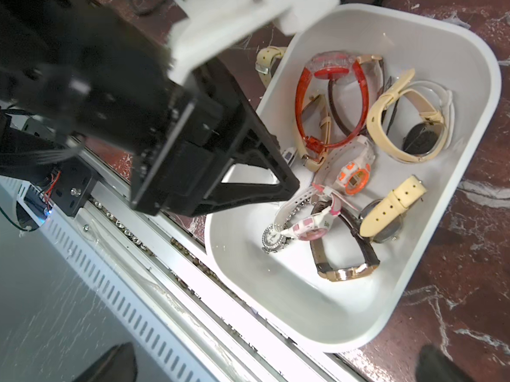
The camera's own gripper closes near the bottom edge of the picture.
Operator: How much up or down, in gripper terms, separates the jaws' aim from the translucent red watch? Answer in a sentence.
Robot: Go 2.8 inches up.
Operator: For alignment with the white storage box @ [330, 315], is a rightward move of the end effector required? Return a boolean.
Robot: True
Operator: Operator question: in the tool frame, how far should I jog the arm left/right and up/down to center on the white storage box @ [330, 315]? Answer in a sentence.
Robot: The gripper should go 2.1 inches to the right and 4.7 inches down.
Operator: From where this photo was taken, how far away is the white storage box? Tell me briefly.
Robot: Approximately 10.3 inches.
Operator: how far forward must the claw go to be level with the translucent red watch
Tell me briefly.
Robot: 7.6 inches along the approach axis.
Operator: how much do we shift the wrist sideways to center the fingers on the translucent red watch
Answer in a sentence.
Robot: I'd say 1.9 inches to the right.
